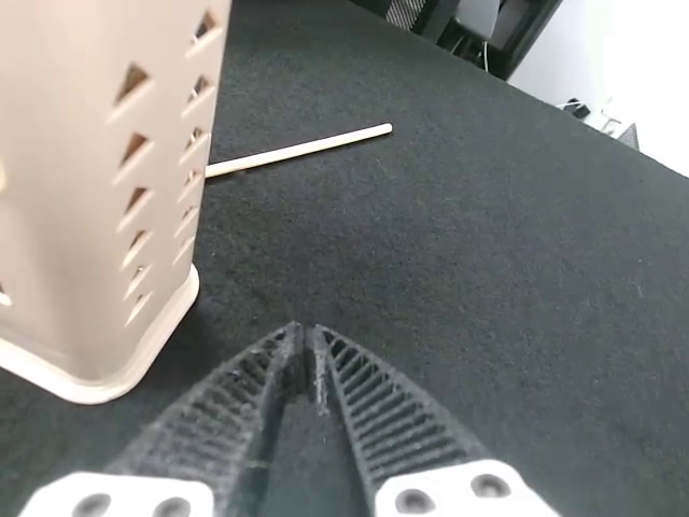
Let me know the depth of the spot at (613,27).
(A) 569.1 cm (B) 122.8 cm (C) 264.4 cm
(B)
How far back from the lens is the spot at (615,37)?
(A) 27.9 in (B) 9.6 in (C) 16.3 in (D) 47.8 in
(D)
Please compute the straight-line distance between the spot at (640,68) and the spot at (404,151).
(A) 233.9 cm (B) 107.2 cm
(B)
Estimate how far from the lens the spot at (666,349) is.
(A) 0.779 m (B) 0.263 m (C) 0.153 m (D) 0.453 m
(B)
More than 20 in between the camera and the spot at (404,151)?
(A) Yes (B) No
(B)
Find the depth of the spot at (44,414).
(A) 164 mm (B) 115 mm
(A)
